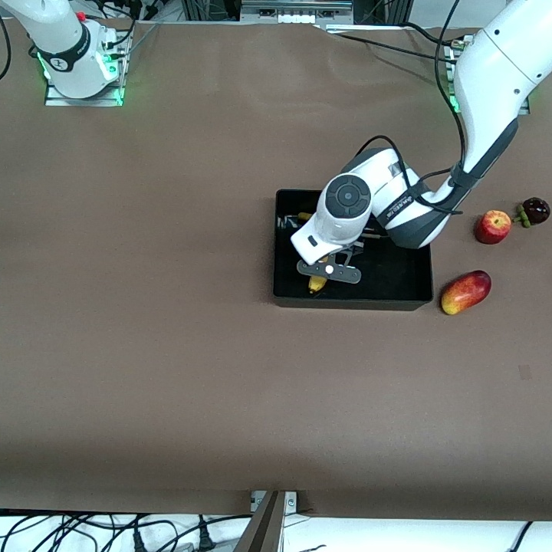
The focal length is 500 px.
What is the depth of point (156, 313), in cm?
108.6
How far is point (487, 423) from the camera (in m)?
1.012
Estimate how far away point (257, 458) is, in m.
0.989
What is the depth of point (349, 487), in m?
0.972
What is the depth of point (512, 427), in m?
1.009
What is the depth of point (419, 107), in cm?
125.8
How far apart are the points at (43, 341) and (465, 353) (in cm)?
89.8
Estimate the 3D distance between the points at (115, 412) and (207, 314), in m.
0.270
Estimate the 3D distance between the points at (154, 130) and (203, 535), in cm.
91.0
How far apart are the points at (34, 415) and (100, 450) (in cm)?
15.7
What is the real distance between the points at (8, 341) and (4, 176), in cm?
40.5
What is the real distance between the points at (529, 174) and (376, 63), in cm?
47.7
